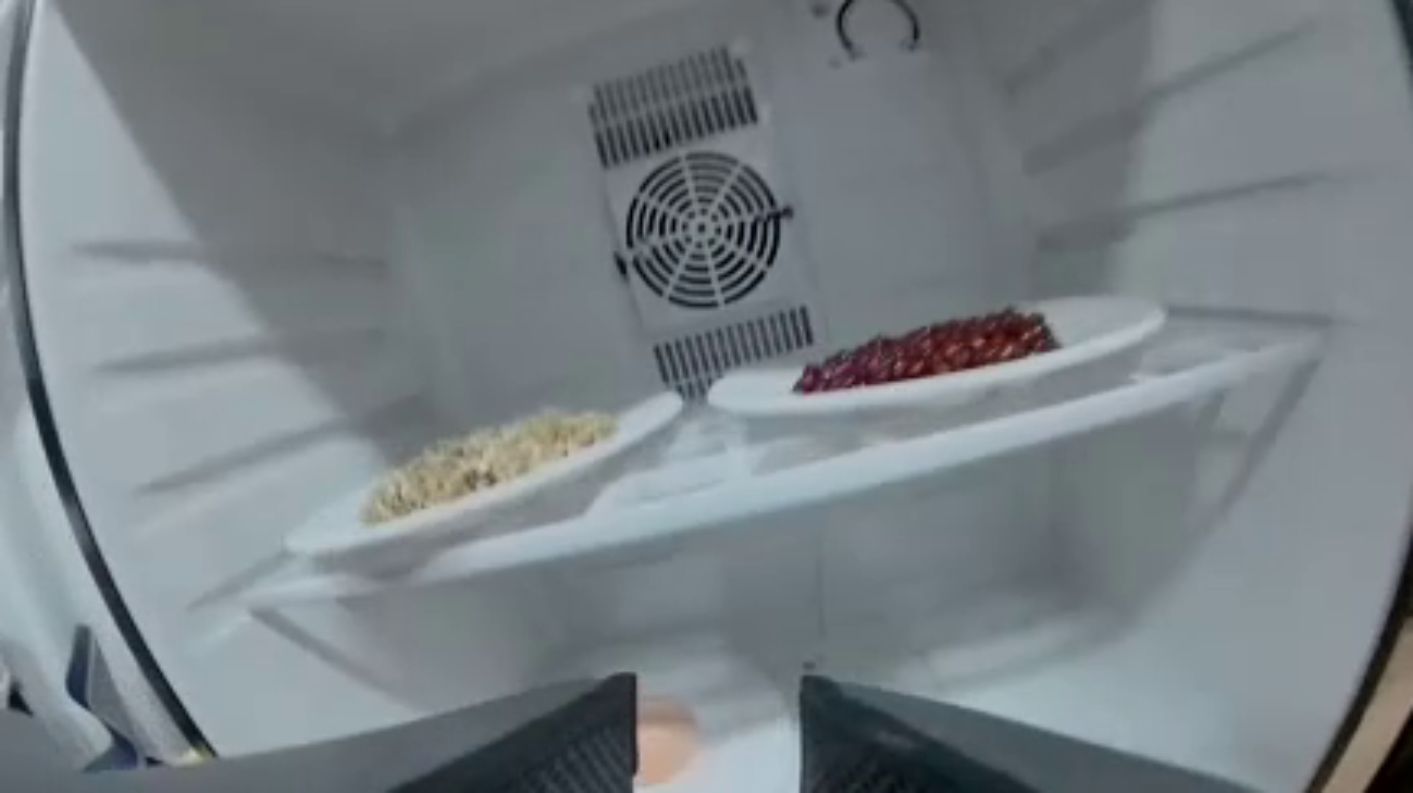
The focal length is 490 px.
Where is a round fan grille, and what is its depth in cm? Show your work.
Location: (706, 220)
Endpoints: (659, 296), (746, 166)
Span in the image = √((746 − 659)² + (296 − 166)²) = 156 px
Real span ≈ 8.4 cm
Distance = focal length × real span / span in the image = 490 × 8.4 / 156 = 26.4 cm
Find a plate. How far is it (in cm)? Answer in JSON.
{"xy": [409, 533], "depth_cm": 10.9}
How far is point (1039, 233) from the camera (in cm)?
22.2
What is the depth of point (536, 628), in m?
0.308
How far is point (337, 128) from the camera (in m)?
0.204
